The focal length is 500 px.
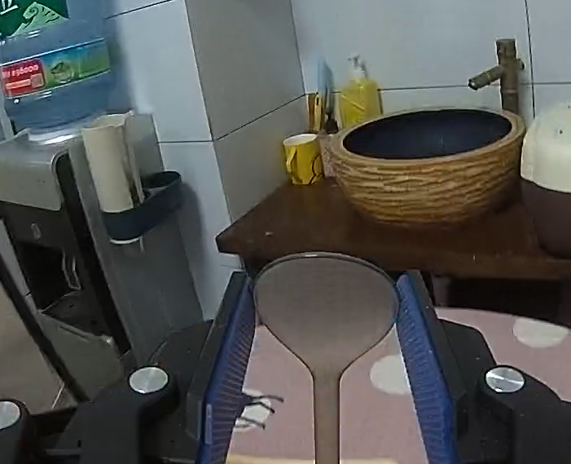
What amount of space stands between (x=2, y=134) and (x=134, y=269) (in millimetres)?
491

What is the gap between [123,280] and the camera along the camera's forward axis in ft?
3.37

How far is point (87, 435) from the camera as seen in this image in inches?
2.77

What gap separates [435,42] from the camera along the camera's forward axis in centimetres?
106.3

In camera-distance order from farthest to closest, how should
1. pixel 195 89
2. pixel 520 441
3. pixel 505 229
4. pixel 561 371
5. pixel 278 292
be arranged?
pixel 195 89
pixel 505 229
pixel 561 371
pixel 278 292
pixel 520 441

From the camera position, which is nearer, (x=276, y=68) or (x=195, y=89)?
(x=195, y=89)

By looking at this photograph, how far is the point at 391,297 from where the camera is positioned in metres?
0.12

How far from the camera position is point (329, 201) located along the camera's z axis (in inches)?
42.27

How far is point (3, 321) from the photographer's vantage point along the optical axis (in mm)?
1093

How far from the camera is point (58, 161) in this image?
0.85 meters

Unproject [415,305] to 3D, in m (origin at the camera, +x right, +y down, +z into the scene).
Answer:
(0.028, 0.017, 0.107)

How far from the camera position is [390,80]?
45.70 inches

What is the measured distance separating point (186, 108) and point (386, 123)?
43.3 cm

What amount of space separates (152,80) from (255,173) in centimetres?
31.0

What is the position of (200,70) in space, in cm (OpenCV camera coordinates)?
(-17.1, -31.4, 94.6)

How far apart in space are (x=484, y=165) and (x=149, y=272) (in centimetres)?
73.2

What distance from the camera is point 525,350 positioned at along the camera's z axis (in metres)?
0.54

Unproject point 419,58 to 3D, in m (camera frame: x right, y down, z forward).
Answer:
(0.316, -0.405, 1.099)

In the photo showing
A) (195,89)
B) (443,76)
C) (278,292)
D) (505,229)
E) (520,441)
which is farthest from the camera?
(443,76)

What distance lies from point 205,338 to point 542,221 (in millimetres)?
703

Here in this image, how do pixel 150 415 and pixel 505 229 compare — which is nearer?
pixel 150 415

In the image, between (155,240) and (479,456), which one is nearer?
(479,456)

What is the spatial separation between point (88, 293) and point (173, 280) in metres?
0.23
